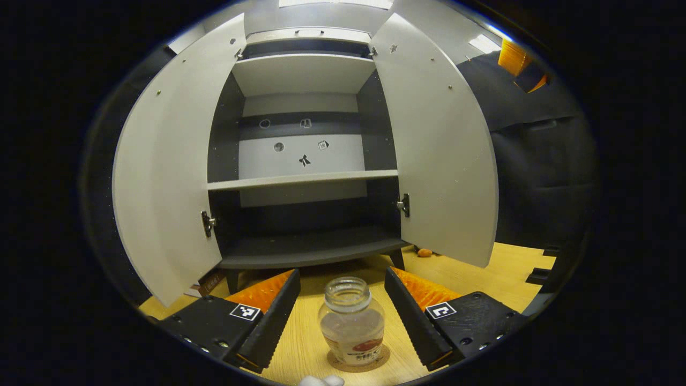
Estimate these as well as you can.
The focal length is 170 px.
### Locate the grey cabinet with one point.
[305, 161]

